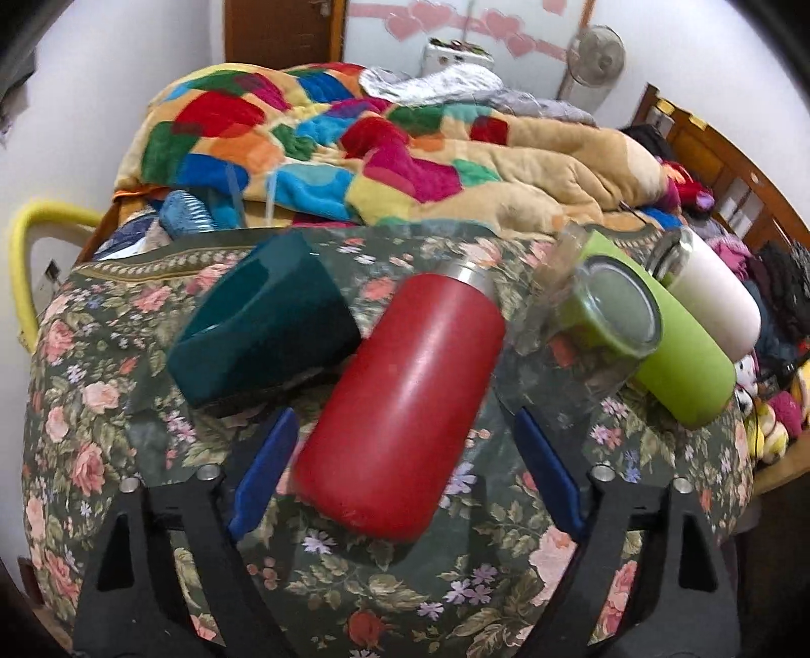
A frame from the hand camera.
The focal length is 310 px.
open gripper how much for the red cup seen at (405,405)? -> 54mm.
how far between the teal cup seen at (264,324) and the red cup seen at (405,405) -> 63mm.
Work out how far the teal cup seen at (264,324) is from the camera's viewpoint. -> 115mm.
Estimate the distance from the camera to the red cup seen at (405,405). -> 106mm.
